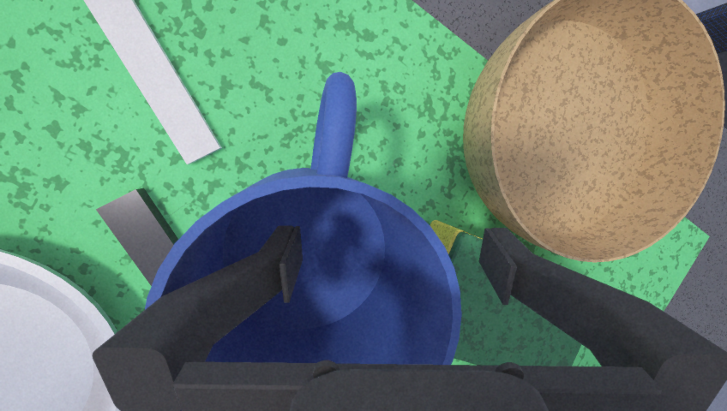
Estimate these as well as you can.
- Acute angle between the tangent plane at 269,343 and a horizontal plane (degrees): 90
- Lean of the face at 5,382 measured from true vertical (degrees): 90
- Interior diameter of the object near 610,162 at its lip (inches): 5.2
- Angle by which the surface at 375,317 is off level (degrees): 90
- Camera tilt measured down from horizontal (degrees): 76
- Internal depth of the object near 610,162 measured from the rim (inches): 1.3
